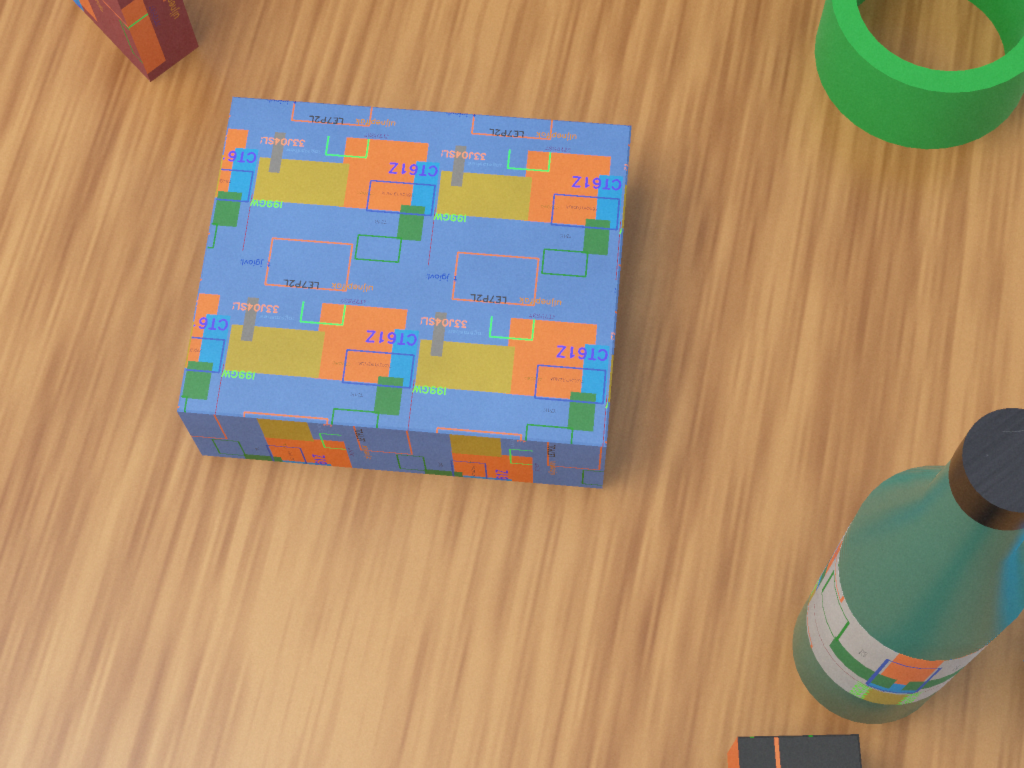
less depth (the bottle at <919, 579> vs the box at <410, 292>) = bottle
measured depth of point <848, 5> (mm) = 730
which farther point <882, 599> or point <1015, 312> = point <1015, 312>
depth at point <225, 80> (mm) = 778
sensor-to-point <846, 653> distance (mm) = 596
